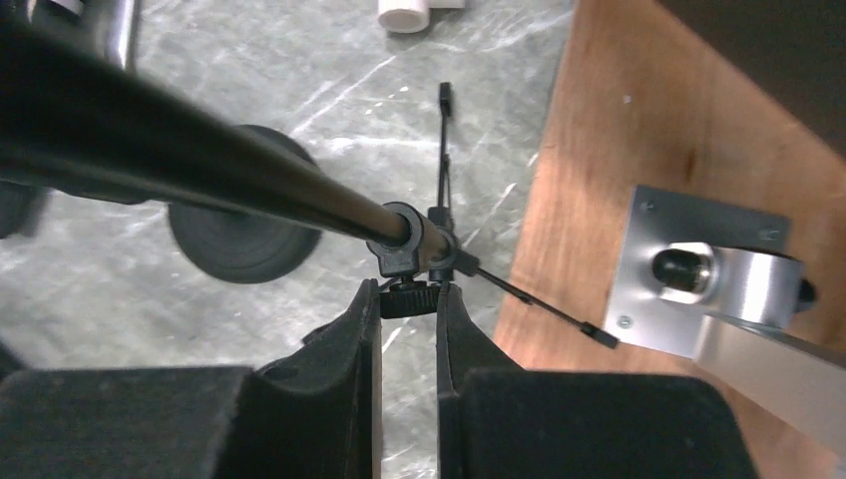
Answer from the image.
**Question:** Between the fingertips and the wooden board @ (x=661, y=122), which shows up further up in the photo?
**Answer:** the wooden board @ (x=661, y=122)

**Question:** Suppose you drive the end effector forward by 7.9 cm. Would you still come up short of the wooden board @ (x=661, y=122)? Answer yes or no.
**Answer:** yes

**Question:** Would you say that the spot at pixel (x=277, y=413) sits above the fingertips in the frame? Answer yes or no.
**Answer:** no

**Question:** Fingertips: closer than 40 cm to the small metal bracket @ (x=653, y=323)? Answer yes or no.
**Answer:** yes

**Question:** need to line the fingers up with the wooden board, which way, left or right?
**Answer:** right

